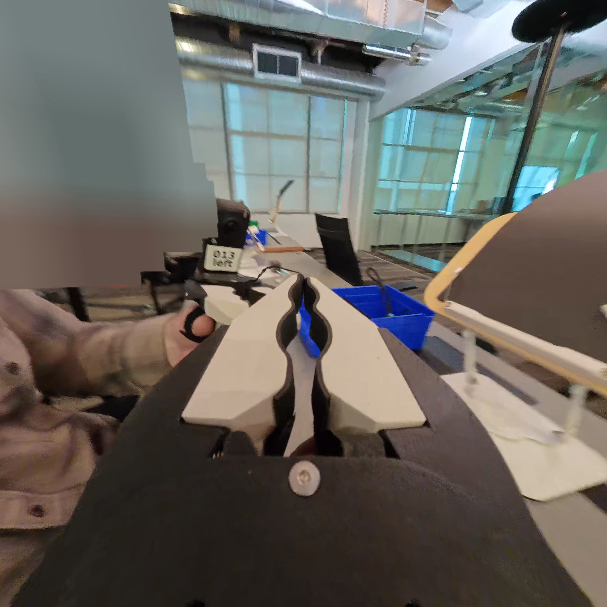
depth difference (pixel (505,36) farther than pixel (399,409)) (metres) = 2.38
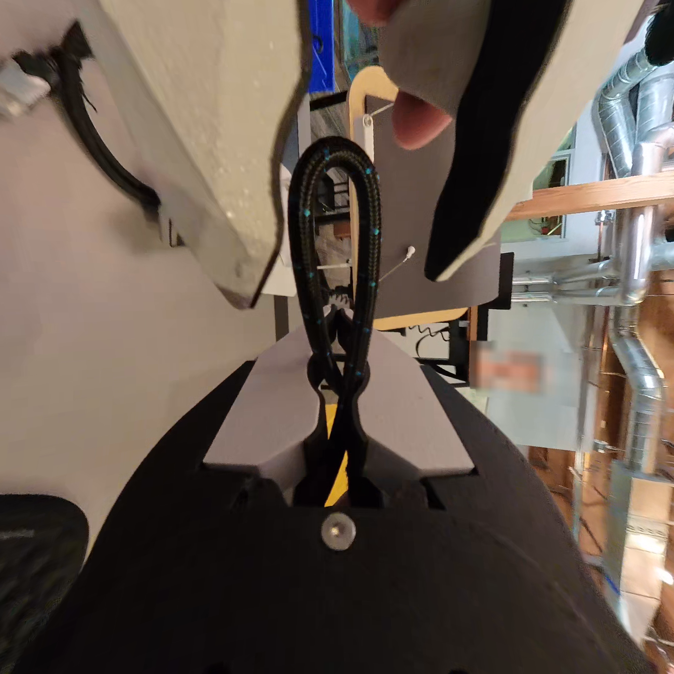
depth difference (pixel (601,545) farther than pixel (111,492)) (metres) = 3.69
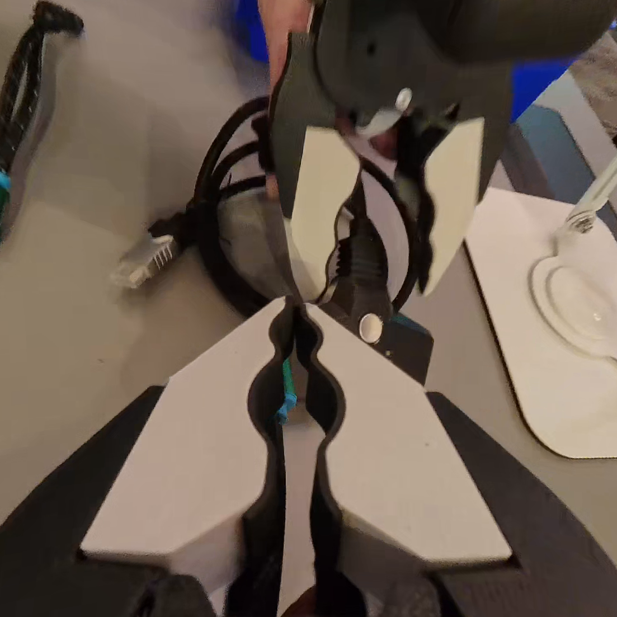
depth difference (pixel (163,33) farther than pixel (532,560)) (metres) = 0.31
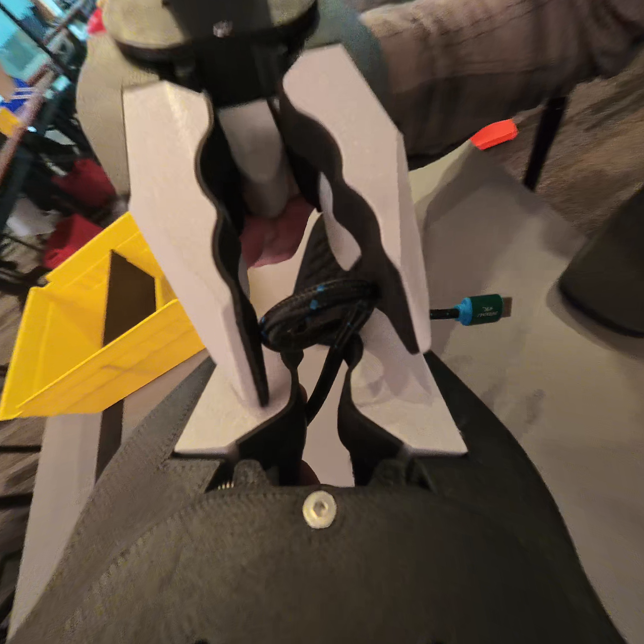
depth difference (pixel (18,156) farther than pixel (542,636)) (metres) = 1.88
